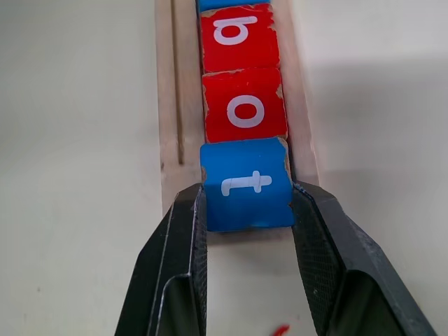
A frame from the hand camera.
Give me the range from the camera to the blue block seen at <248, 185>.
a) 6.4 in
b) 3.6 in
b
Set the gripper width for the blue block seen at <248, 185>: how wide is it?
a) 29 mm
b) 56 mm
a
